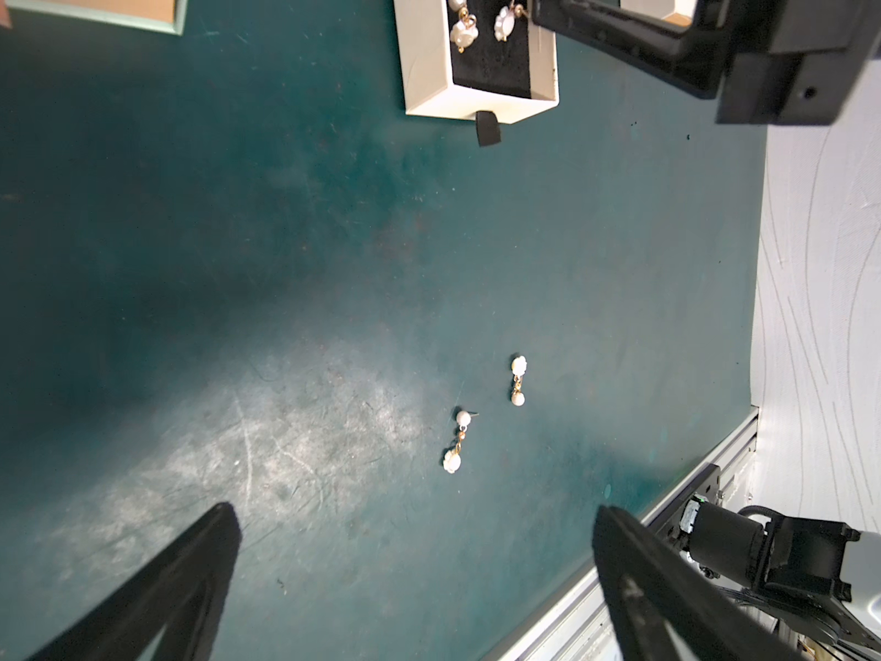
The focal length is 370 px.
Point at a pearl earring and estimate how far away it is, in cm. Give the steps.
Location: (520, 361)
Edges: (518, 406), (519, 356)
Span in pixels = √((519 − 518)² + (406 − 356)²) = 50 px
Real span ≈ 3.0 cm
Depth = focal length × real span / span in pixels = 370 × 3.0 / 50 = 22.2 cm
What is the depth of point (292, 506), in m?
0.156
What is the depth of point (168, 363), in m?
0.126
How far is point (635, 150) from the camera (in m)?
0.297
